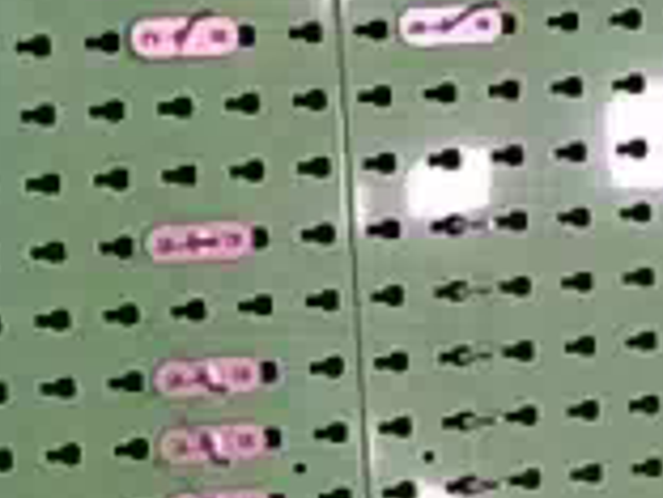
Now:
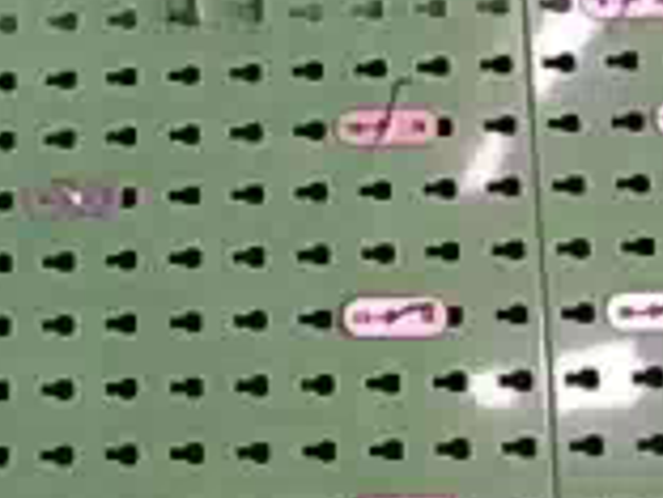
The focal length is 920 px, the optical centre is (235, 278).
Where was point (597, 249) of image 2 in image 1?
out of view
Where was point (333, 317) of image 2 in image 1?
[120, 39]
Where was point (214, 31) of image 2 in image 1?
out of view
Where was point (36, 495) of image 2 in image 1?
out of view
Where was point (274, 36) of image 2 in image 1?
out of view
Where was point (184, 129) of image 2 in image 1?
out of view
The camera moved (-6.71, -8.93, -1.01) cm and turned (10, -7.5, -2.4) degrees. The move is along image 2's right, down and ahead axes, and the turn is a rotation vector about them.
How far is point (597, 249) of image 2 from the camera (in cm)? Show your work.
In image 1: out of view, so can't triangulate
Depth by eye ≈ 73.6 cm
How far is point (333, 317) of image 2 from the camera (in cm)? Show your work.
In image 1: (120, 39)
Lens distortion: small
Corrected for the turn = (120, 39) rotated by (-10, 7.5, 2.4) degrees = (249, 204)
Disparity in y = 204 - 317 = -113 px
Pixels from centre = 204 - 278 = -74 px
Depth = (focal length · move down - pixels from centre · move ahead) / disparity = (920 · (-8.93) - (-74) · (-1.01)) / (-113) = (-8215.6 - 74.74) / (-113) = -8290.34 / (-113) = 73.4 cm
